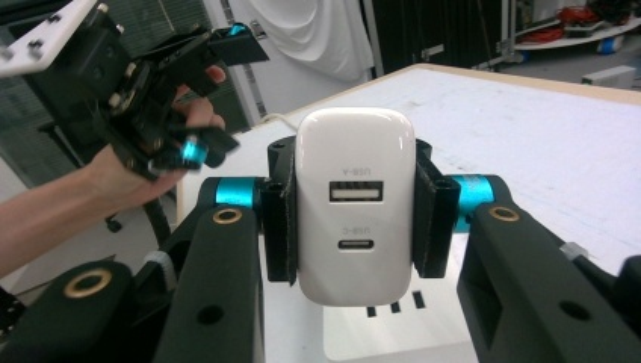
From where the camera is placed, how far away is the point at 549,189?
28.1cm

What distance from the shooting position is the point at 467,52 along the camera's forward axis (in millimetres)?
1687

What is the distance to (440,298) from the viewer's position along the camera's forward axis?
185 millimetres

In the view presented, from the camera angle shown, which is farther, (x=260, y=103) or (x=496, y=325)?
(x=260, y=103)

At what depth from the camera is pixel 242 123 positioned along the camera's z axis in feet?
6.620

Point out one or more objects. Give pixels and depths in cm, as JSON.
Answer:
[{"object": "white charger", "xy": [356, 204], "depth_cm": 9.5}]

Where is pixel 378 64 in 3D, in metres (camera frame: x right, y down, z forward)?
(0.328, -0.655, 1.846)

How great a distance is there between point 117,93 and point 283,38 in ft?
5.471

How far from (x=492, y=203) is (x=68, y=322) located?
0.285 ft

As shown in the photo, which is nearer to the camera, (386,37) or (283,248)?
(283,248)

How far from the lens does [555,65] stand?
232.3cm

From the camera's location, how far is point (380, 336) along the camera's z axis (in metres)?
0.175

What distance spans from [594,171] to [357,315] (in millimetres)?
252

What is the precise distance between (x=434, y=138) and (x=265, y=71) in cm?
163.0

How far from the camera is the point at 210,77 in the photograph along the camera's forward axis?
259 mm

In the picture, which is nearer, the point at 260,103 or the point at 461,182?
the point at 461,182

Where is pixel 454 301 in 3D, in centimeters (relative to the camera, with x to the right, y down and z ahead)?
(7.4, 6.7, 18.2)

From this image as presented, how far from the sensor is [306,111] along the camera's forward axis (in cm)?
63.6
